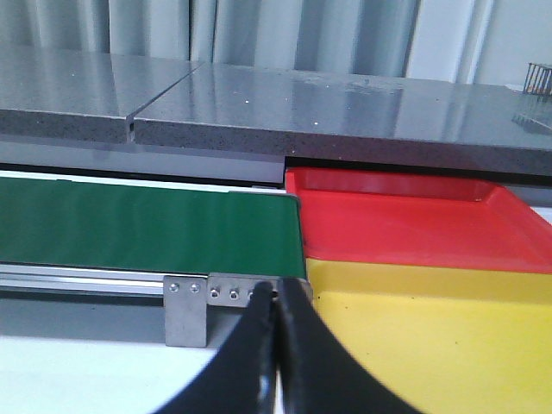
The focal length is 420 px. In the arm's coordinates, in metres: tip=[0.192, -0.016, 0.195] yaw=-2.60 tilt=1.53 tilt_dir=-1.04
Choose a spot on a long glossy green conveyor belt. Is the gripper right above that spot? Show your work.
Long glossy green conveyor belt: at (56, 222)
Going straight down, the gripper lands: below the picture
Offset right in the picture: about -0.191 m
Offset up in the picture: about 0.242 m
Picture right, in the arm's axes = (cos(yaw), sin(yaw)) = (cos(-2.60), sin(-2.60)) = (-0.857, -0.516)
Picture up, in the arm's axes = (-sin(yaw), cos(yaw)) = (0.516, -0.857)
Move = offset right * picture right + offset up * picture up = -0.191 * (-0.857, -0.516) + 0.242 * (0.516, -0.857) = (0.289, -0.109) m
New position = tip + move = (0.192, -0.016) + (0.289, -0.109) = (0.481, -0.125) m
Distance to move = sqrt(0.289^2 + (-0.109)^2) = 0.309 m
Lined up (within 0.02 m)? 0.309 >= 0.02, so no
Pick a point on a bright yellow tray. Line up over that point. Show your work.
Bright yellow tray: at (457, 340)
Going straight down, the gripper lands: below the picture
Offset right in the picture: about 0.162 m
Offset up in the picture: about 0.199 m
Picture right, in the arm's axes = (cos(yaw), sin(yaw)) = (cos(-2.60), sin(-2.60)) = (-0.857, -0.516)
Picture up, in the arm's axes = (-sin(yaw), cos(yaw)) = (0.516, -0.857)
Move = offset right * picture right + offset up * picture up = 0.162 * (-0.857, -0.516) + 0.199 * (0.516, -0.857) = (-0.036, -0.254) m
New position = tip + move = (0.192, -0.016) + (-0.036, -0.254) = (0.156, -0.270) m
Distance to move = sqrt((-0.036)^2 + (-0.254)^2) = 0.257 m
Lined up before the move (within 0.02 m)? 0.257 >= 0.02, so no
